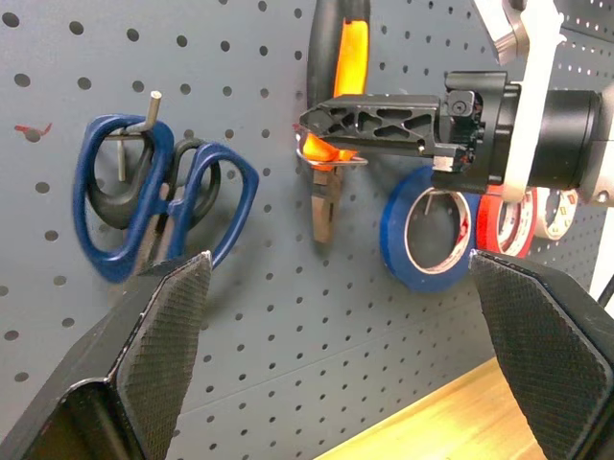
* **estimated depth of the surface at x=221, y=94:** 22.4 cm
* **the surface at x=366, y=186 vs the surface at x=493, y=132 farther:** the surface at x=366, y=186
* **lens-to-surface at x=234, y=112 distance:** 23.0 cm
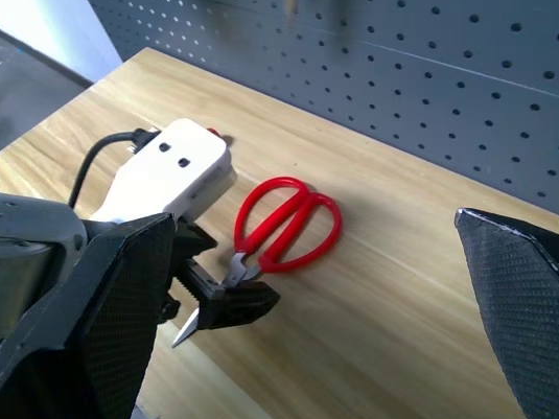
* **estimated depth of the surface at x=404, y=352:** 27.6 cm
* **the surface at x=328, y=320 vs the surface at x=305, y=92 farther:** the surface at x=305, y=92
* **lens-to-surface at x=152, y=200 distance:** 22.4 cm
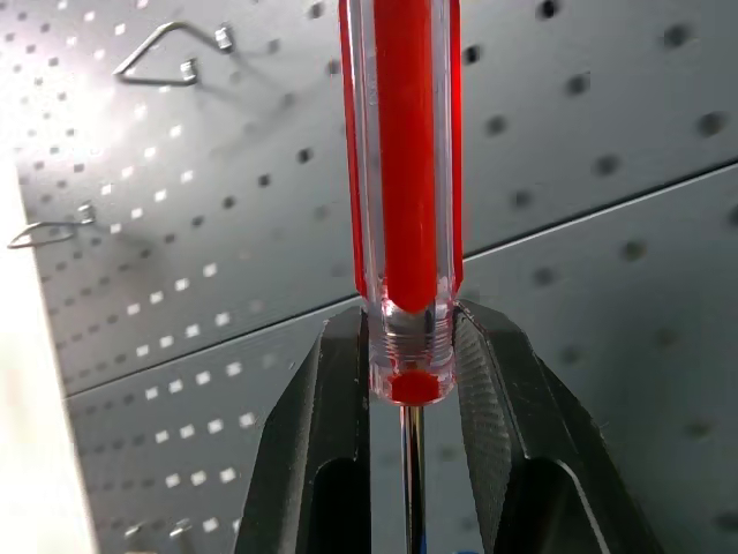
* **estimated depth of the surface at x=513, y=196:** 16.4 cm
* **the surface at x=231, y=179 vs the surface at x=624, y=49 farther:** the surface at x=231, y=179
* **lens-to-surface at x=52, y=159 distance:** 29.2 cm
